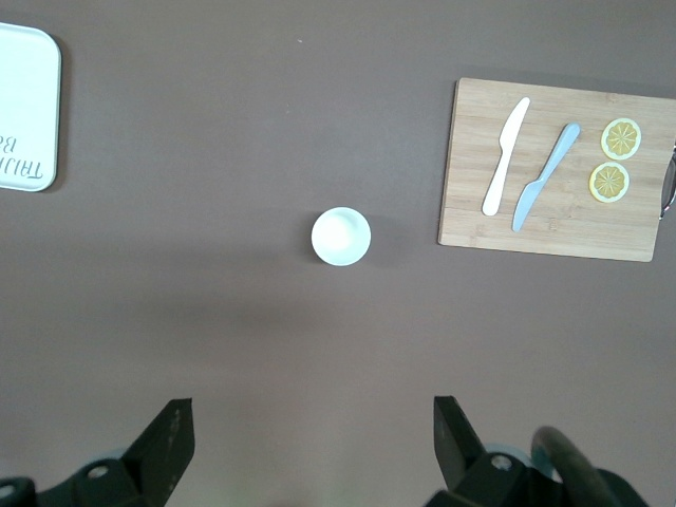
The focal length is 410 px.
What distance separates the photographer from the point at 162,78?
0.577 m

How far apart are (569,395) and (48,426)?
2.738 feet

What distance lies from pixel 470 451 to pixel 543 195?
22.60 inches

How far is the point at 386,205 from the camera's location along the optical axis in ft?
1.999

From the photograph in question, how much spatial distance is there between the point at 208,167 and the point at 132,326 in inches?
10.66

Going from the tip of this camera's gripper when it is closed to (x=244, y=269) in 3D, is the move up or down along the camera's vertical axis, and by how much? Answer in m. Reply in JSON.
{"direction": "up", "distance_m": 0.038}

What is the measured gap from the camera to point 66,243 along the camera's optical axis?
1.979 feet

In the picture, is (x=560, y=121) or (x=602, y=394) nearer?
(x=560, y=121)

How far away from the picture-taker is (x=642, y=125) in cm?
59.4

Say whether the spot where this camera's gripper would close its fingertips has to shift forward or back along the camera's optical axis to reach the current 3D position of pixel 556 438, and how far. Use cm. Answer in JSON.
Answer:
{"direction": "back", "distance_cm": 4.9}

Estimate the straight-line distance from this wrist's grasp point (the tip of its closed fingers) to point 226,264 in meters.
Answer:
0.480

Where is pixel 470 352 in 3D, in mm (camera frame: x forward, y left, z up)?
(643, -205, -153)

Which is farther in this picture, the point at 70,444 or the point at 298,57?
the point at 70,444

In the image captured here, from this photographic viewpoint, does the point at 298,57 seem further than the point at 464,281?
No

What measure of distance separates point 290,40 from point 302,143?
0.143 m

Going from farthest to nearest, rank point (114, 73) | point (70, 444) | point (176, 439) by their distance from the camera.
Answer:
point (70, 444) > point (114, 73) > point (176, 439)

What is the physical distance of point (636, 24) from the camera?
0.585 metres

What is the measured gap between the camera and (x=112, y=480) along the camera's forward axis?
10.0 centimetres

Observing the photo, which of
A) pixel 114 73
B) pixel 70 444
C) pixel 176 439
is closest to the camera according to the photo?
pixel 176 439

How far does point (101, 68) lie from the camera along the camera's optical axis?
57.2cm

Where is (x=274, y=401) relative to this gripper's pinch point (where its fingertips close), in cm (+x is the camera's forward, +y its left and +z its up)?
(48.0, 9.4, -17.2)

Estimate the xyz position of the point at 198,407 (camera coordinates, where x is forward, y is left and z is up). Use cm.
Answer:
(64.1, 22.5, -24.0)

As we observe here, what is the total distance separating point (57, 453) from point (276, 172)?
0.566m

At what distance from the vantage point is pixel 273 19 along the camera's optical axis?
0.571 metres

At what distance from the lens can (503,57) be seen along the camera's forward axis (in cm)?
58.6

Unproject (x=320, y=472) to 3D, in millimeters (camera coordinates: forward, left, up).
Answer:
(663, 33, -355)

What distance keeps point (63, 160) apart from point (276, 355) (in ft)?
1.390
